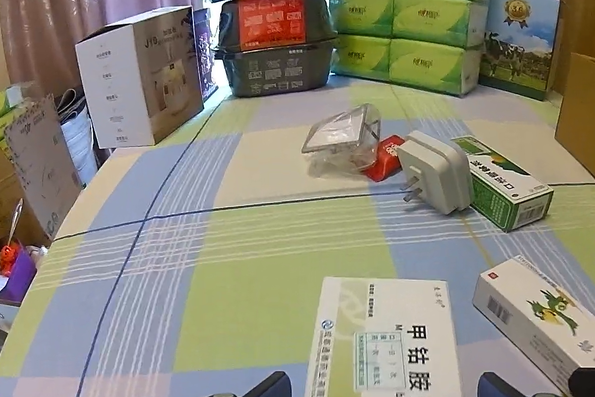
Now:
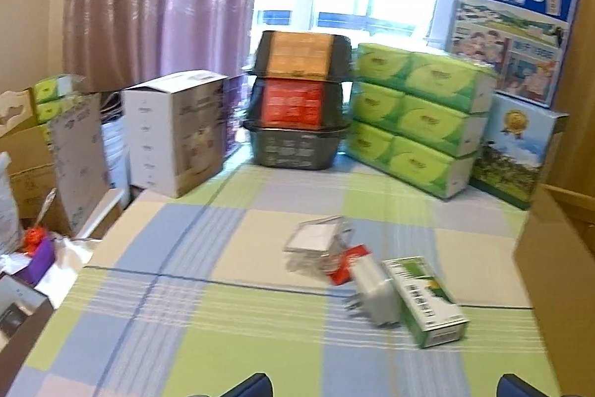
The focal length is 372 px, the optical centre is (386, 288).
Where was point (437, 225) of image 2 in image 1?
[464, 117]
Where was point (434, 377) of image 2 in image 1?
[537, 260]
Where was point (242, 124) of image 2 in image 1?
[216, 55]
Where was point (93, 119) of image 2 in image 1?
[50, 120]
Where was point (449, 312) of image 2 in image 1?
[529, 184]
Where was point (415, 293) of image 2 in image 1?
[483, 167]
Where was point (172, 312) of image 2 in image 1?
[171, 254]
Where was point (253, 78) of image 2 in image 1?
[220, 5]
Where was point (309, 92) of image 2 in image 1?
[288, 4]
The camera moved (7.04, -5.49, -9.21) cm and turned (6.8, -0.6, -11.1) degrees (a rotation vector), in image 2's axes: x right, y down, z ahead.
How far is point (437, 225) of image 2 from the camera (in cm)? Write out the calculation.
In image 1: (464, 117)
Lens distortion: too large to triangulate
Estimated depth ≈ 58.3 cm
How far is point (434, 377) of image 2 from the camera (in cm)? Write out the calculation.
In image 1: (537, 260)
Lens distortion: too large to triangulate
Estimated depth ≈ 35.9 cm
